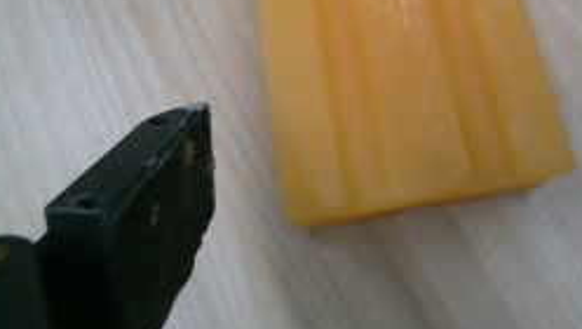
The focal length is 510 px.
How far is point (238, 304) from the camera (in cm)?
14.3
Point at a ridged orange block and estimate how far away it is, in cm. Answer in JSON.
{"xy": [416, 116], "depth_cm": 13.0}
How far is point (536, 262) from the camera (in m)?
0.147
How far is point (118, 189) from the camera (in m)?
0.066
